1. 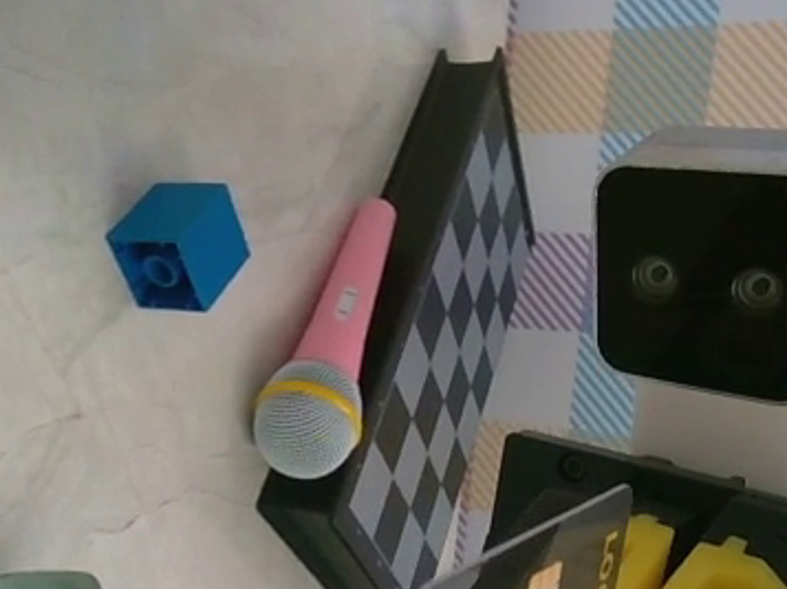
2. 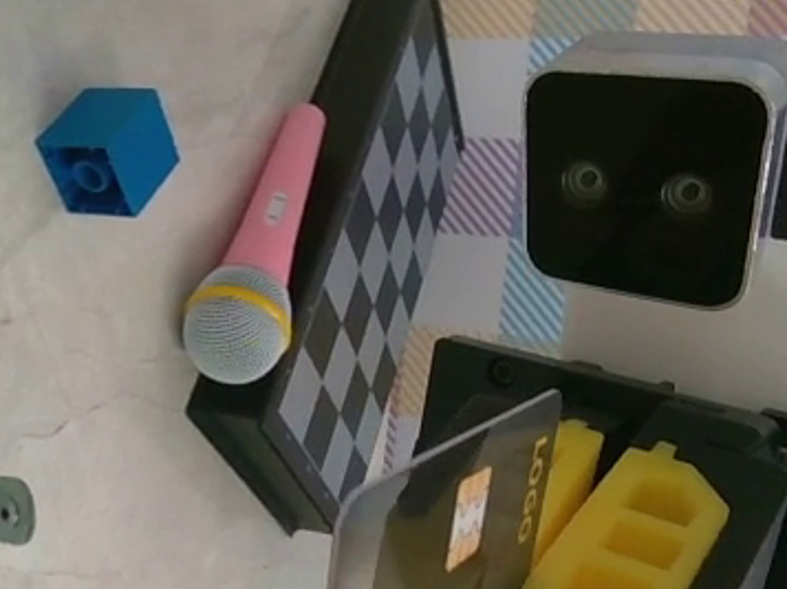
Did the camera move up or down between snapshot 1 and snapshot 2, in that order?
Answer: down
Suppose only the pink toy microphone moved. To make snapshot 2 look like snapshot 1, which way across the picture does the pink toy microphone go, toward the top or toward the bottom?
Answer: toward the bottom
